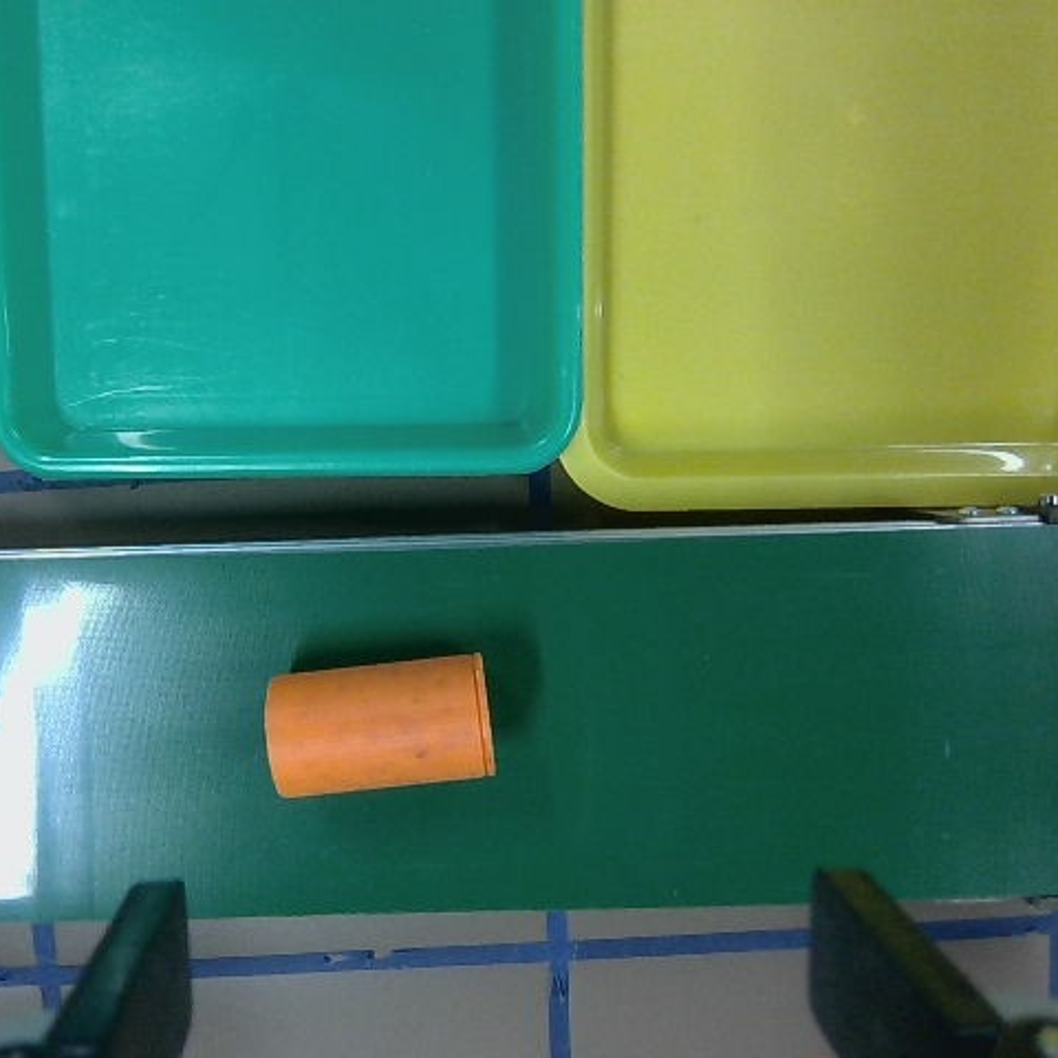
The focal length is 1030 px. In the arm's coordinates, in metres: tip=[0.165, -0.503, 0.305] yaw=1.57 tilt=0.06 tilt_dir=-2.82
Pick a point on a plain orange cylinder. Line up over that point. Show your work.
Plain orange cylinder: pixel (404, 721)
Going straight down, the gripper lands at: (462, 644)
Gap right in the image ≈ -0.022 m
Gap up in the image ≈ -0.024 m
Image right, in the arm's axes = (cos(yaw), sin(yaw)) = (cos(1.57), sin(1.57)) = (0.001, 1.000)
Image up, in the arm's axes = (-sin(yaw), cos(yaw)) = (-1.000, 0.001)
Move = gap right · image right + gap up · image up = -0.022 · (0.001, 1.000) + (-0.024) · (-1.000, 0.001) = (0.024, -0.022) m
Target = tip + move = (0.165, -0.503) + (0.024, -0.022) = (0.189, -0.525) m
Length of the move = √(0.024² + (-0.022)²) = 0.033 m
Already lined up (within 0.02 m)? 0.033 ≥ 0.02, so no
